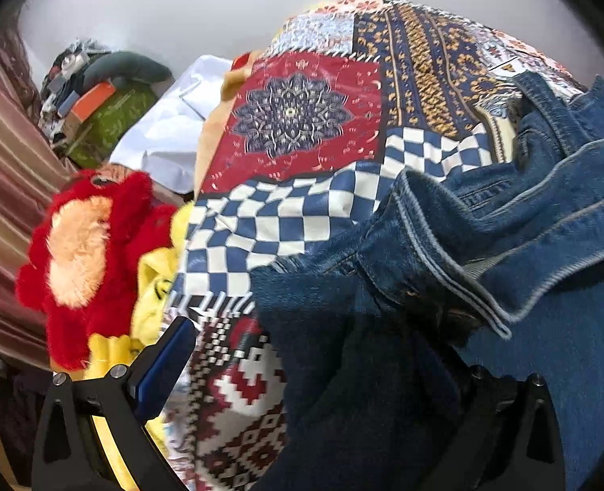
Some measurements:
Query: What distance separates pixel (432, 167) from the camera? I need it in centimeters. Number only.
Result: 13.2
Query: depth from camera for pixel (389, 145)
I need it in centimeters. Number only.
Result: 14.5
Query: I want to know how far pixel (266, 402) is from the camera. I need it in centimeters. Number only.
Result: 10.5
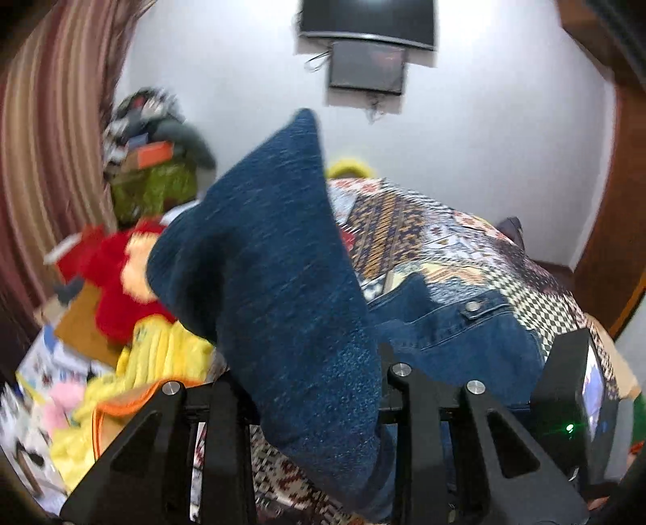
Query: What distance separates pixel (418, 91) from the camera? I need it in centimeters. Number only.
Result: 106.3
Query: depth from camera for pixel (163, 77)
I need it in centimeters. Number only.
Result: 108.2
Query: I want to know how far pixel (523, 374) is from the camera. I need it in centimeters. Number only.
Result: 21.3
